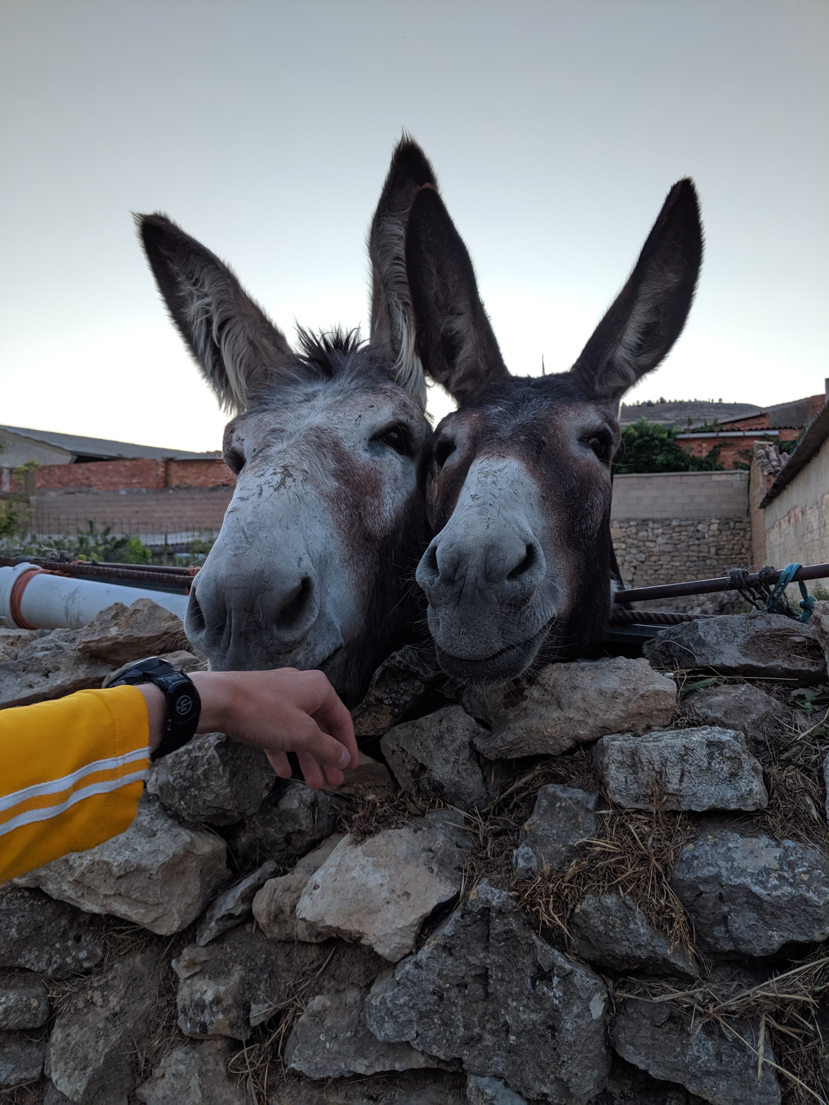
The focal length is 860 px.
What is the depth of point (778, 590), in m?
1.215
